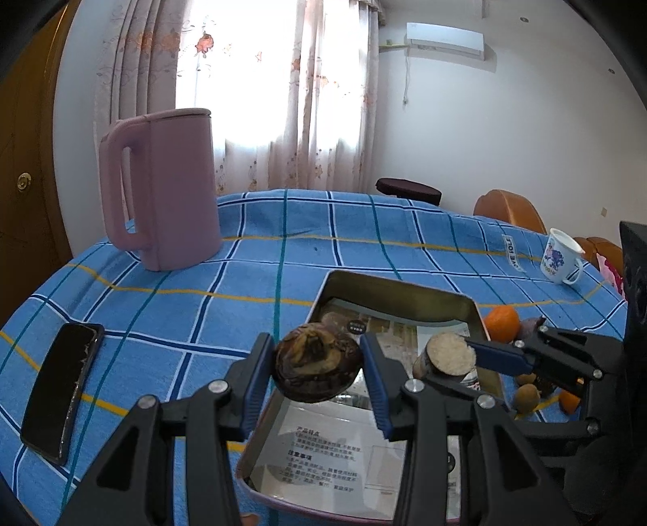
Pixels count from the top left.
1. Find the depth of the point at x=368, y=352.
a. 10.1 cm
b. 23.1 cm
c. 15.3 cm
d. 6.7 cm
a
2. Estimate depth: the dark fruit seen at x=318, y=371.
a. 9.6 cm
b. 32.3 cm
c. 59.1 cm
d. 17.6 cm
a
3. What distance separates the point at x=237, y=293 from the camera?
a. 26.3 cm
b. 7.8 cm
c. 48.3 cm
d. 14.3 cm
a
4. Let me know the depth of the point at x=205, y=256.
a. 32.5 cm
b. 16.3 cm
a
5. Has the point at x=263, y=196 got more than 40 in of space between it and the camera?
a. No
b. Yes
a
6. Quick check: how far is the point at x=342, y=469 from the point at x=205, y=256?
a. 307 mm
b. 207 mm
a
